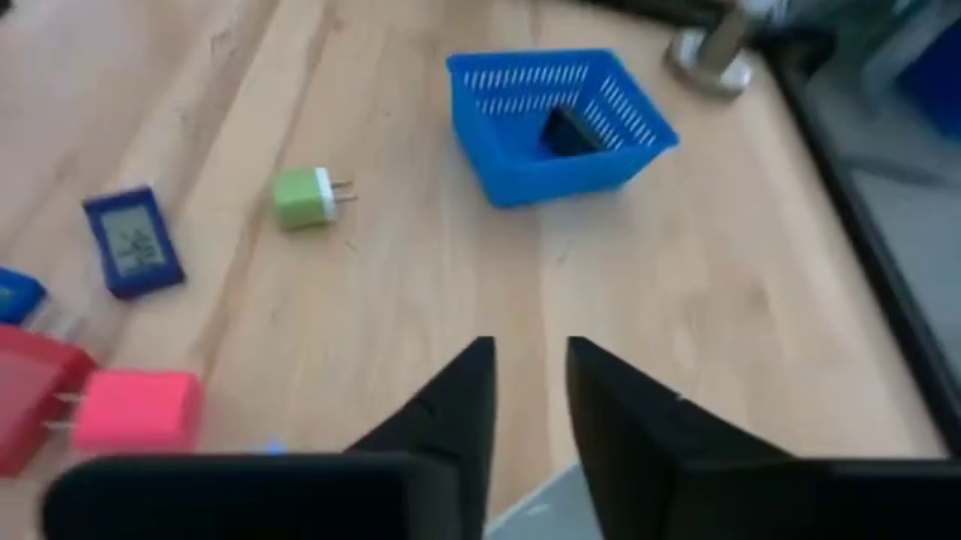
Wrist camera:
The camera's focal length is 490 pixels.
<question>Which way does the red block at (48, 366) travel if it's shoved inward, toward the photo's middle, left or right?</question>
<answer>right</answer>
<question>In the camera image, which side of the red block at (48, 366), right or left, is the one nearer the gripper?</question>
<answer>right</answer>
